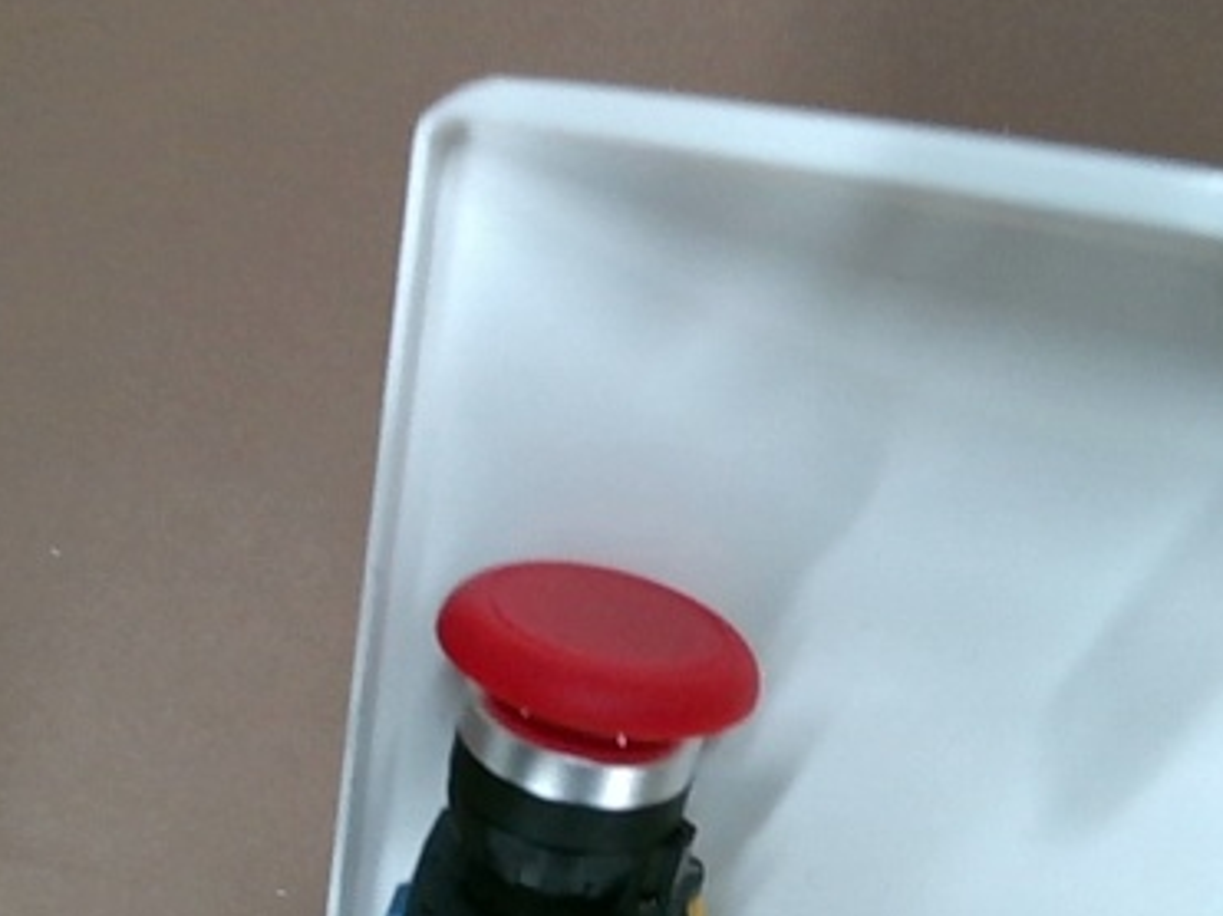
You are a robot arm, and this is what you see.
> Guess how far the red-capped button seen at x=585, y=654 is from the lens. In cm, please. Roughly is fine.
Its depth is about 21 centimeters.
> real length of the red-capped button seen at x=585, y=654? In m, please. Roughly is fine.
0.06 meters.
